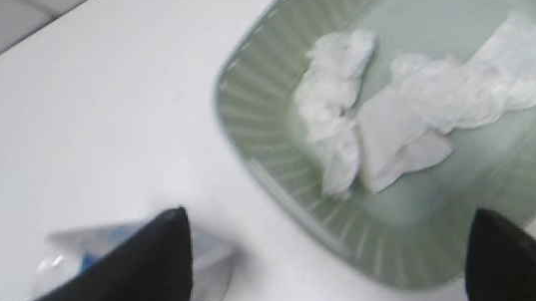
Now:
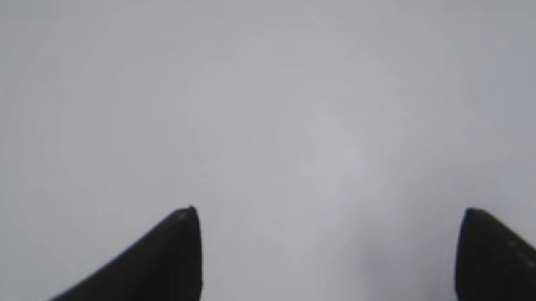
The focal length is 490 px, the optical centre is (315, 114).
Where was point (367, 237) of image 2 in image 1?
out of view
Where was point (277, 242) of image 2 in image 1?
out of view
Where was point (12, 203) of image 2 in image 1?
out of view
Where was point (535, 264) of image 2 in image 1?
on the gripper
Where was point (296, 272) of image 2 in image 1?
out of view
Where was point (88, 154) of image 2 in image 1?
out of view
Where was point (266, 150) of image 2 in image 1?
out of view
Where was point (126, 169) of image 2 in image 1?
out of view
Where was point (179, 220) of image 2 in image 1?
on the gripper
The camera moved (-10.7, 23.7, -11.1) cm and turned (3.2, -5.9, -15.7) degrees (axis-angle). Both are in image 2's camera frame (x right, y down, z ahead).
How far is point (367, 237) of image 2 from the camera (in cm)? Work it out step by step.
In image 1: out of view, so can't triangulate
Estimated depth ≈ 37.2 cm
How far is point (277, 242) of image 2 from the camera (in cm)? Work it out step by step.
In image 1: out of view, so can't triangulate
Estimated depth ≈ 38.0 cm
